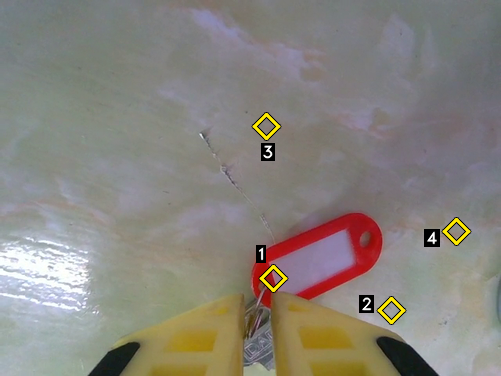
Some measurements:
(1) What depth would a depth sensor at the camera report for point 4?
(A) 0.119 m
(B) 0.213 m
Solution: A
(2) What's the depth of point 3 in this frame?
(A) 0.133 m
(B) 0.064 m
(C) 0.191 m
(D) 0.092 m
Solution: D
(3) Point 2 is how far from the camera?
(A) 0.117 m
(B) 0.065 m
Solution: A
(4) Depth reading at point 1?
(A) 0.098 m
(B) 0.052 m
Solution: A
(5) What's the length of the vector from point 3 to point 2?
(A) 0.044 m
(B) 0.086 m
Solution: B
